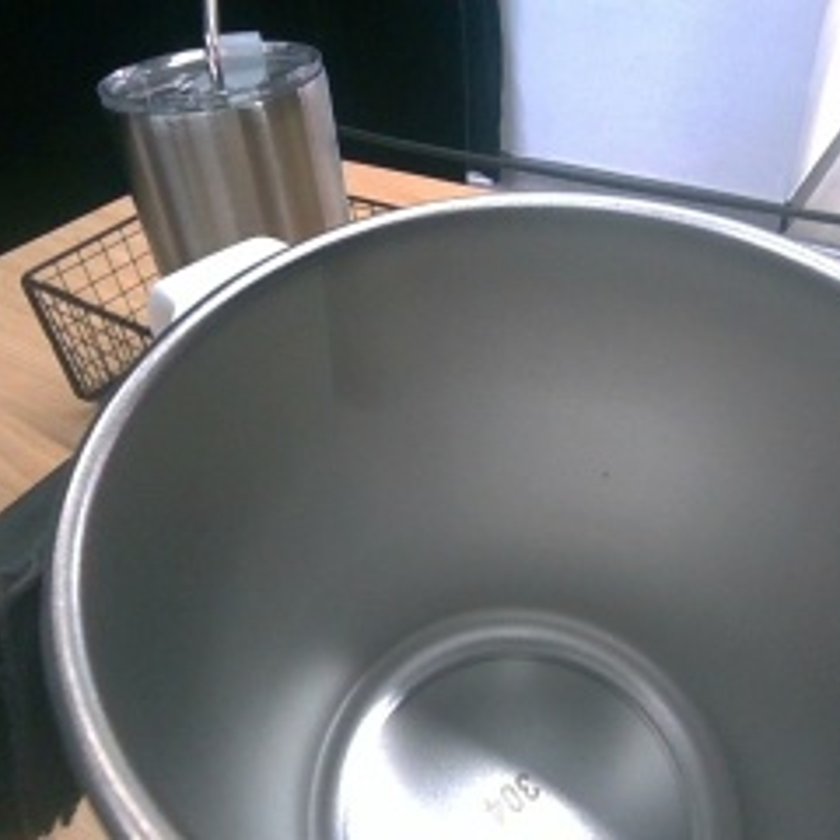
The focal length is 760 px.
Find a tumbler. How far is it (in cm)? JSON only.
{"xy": [225, 148], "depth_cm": 27.5}
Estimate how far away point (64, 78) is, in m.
1.081
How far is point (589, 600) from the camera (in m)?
0.119
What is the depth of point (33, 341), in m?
0.469
